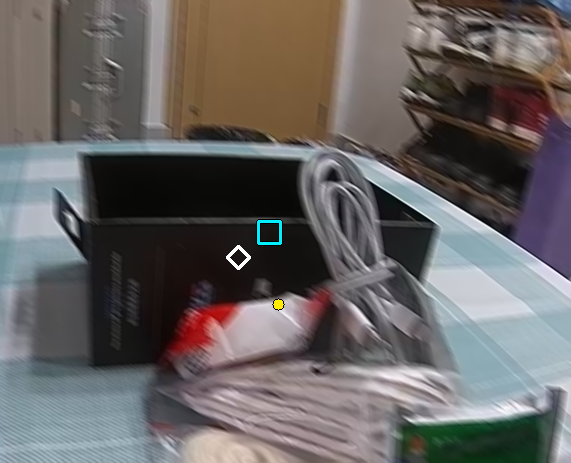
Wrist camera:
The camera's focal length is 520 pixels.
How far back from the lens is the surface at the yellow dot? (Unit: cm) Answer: approx. 20.1 cm
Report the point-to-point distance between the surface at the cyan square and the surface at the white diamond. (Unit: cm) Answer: approx. 1.7 cm
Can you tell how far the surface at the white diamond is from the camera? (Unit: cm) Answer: approx. 22.3 cm
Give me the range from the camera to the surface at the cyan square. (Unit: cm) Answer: approx. 22.3 cm
